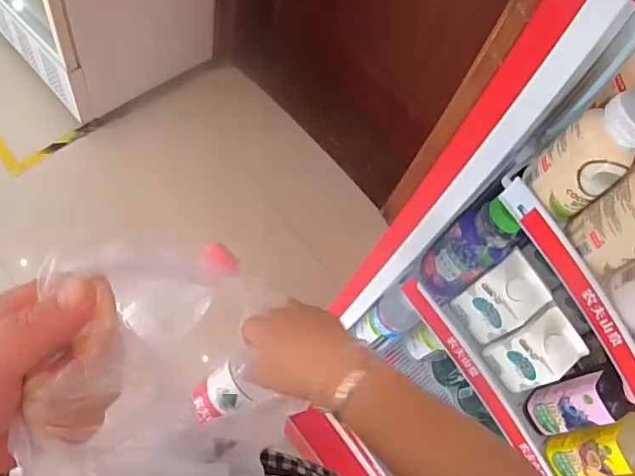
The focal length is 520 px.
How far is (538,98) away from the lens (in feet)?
1.226

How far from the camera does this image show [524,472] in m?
0.325

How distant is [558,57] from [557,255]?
0.186m

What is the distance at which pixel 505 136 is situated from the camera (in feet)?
1.381

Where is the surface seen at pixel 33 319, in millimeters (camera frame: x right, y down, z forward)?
(-105, 28, 172)

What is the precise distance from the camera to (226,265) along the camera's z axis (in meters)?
0.419

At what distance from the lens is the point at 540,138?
496mm

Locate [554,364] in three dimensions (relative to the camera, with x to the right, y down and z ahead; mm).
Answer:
(283, 129, 550)

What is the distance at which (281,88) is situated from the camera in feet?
5.874

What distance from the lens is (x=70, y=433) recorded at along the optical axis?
0.201m

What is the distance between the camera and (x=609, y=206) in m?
0.391

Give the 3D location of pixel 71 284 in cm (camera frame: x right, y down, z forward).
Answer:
(-9.4, 1.6, 18.3)

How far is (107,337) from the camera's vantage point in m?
0.204
